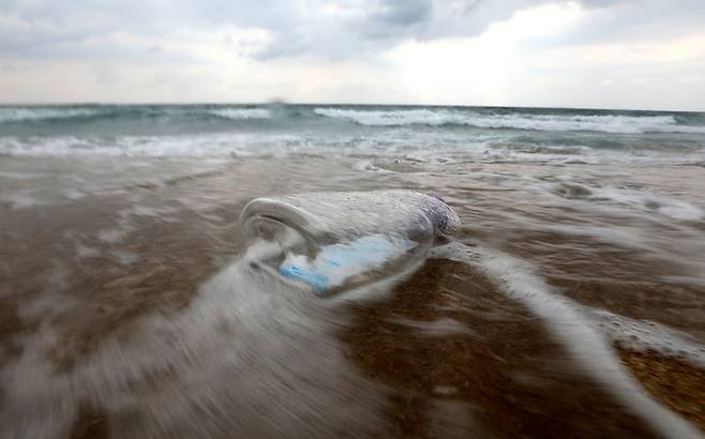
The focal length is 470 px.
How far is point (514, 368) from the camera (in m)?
0.302
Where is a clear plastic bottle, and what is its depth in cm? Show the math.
Pixel: (343, 236)
Edges: (244, 242), (459, 225)
Span in pixels = √((459 − 244)² + (242 − 225)²) = 216 px
Physical span ≈ 17.0 cm
Distance = focal length × physical span ÷ span in pixels = 470 × 17.0 ÷ 216 = 37.0 cm
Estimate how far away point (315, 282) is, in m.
0.344
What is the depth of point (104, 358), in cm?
30.5
